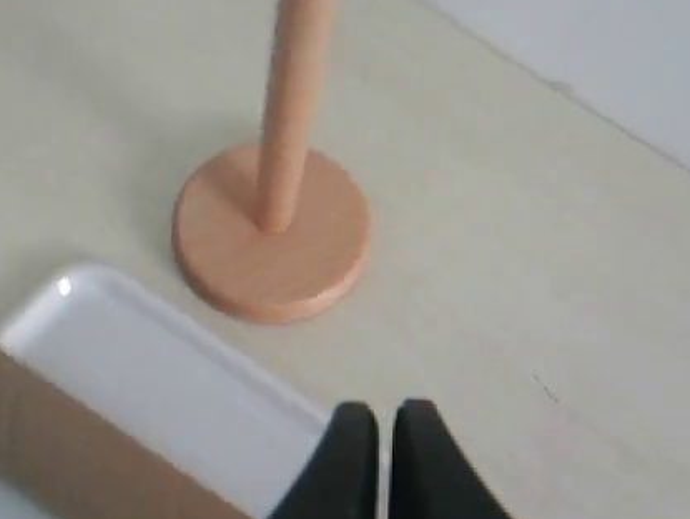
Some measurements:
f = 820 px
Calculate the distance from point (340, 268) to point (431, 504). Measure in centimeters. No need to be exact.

Approximately 44 centimeters.

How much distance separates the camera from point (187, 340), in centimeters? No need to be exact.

Approximately 51 centimeters.

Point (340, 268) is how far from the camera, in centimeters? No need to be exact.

Approximately 53 centimeters.

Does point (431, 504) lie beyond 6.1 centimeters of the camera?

Yep.

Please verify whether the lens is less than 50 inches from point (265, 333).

Yep.

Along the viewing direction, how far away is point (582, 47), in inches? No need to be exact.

Approximately 24 inches.

